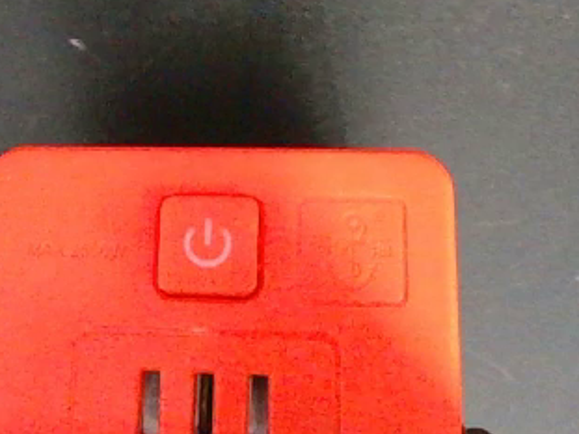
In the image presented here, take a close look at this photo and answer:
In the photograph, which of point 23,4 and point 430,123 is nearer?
point 23,4

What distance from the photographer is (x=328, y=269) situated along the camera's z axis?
0.085 meters

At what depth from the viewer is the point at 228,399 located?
0.080 m

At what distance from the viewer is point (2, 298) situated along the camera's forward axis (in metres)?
0.081

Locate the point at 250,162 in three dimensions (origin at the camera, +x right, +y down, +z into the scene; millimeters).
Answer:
(-5, -6, 87)

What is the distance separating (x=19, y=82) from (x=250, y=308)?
6.1 centimetres

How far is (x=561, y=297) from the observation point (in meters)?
0.178

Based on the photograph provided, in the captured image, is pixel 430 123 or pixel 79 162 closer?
pixel 79 162

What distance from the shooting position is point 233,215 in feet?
0.277

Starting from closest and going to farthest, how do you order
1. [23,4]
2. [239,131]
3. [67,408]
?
1. [67,408]
2. [23,4]
3. [239,131]

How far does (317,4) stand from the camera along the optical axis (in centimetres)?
11.0

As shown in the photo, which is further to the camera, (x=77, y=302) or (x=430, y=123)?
(x=430, y=123)

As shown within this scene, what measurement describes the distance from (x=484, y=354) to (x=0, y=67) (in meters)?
0.142

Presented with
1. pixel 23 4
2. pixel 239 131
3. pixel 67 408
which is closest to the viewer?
pixel 67 408

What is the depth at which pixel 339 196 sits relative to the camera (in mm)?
87

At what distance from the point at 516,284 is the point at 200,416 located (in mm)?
110

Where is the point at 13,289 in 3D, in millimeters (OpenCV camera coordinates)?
(-32, 8, 82)

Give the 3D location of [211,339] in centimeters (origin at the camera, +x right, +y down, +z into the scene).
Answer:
(-0.9, 1.4, 8.2)

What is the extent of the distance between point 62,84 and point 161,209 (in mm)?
45

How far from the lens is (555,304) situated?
0.593 feet

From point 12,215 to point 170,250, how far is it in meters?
0.020

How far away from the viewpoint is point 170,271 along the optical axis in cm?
8.2
